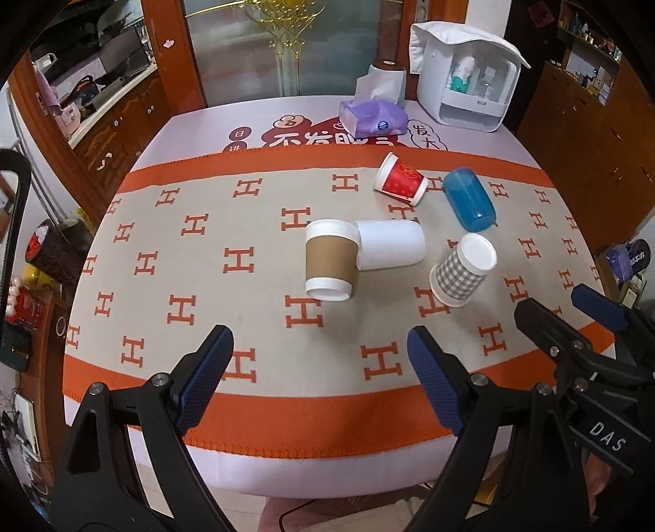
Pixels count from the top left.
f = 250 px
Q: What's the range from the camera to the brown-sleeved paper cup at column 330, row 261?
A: 0.292 meters
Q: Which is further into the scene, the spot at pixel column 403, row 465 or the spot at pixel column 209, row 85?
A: the spot at pixel column 209, row 85
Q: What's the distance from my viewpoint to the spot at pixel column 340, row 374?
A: 0.279 meters
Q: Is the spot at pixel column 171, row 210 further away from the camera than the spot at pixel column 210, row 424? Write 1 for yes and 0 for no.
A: 1
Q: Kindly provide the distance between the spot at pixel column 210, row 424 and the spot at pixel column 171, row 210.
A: 0.371 meters
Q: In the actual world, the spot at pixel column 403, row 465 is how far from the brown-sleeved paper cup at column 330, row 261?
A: 0.271 meters
